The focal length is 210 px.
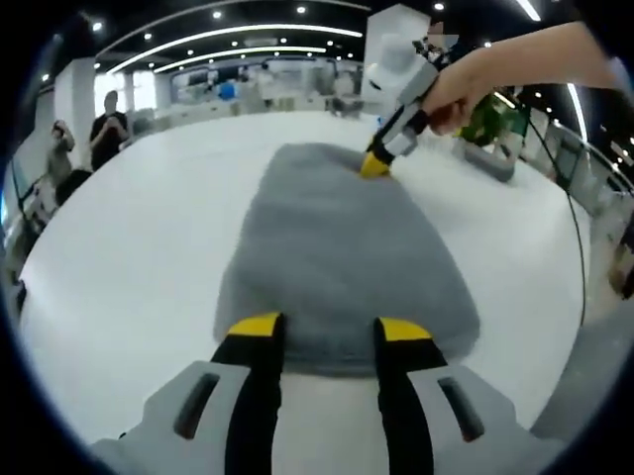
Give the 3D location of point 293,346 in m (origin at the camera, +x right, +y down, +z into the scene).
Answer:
(-0.019, 0.066, 0.107)

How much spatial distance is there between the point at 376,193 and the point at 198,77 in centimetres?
557.0

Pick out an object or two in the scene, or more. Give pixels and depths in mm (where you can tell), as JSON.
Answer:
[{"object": "towel", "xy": [337, 257], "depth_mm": 160}, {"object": "table", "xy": [129, 257]}]

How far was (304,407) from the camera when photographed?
0.282 ft

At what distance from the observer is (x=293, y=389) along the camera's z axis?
9.4cm

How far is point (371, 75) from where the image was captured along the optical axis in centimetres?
19.1

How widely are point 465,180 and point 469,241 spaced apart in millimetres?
243

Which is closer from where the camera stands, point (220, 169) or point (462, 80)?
point (462, 80)

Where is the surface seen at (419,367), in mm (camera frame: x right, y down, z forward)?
(35, 51, 62)

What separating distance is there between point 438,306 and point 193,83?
18.735 feet

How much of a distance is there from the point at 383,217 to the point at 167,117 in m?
2.71

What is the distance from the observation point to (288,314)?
0.399 feet

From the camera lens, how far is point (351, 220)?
0.20 m

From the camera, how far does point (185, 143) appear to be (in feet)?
1.57

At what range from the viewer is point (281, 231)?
0.604ft

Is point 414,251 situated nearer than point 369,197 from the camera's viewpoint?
Yes

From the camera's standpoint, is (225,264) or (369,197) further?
(369,197)

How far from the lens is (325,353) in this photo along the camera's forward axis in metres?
0.11
